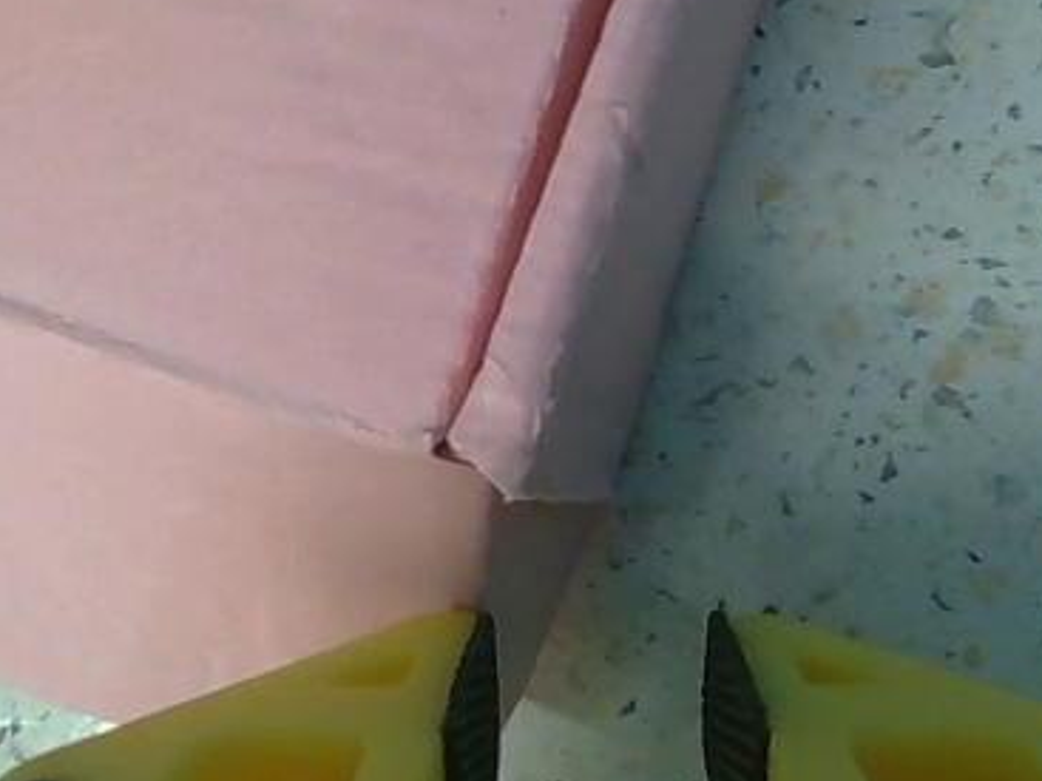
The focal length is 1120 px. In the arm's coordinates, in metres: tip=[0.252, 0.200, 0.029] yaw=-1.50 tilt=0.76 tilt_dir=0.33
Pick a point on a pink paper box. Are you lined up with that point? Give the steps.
Pink paper box: pixel (188, 197)
Where the gripper would land if it went straight down: (652, 652)
Error right in the picture ≈ -0.031 m
Error up in the picture ≈ 0.039 m
Picture right, in the arm's axes = (cos(yaw), sin(yaw)) = (cos(-1.50), sin(-1.50)) = (0.071, -0.997)
Picture up, in the arm's axes = (-sin(yaw), cos(yaw)) = (0.997, 0.071)
Move = error right × picture right + error up × picture up = -0.031 × (0.071, -0.997) + 0.039 × (0.997, 0.071) = (0.037, 0.034) m
New position = tip + move = (0.252, 0.200) + (0.037, 0.034) = (0.289, 0.234) m
Distance to move = √(0.037² + 0.034²) = 0.050 m
Lined up (within 0.02 m)? 0.050 ≥ 0.02, so no
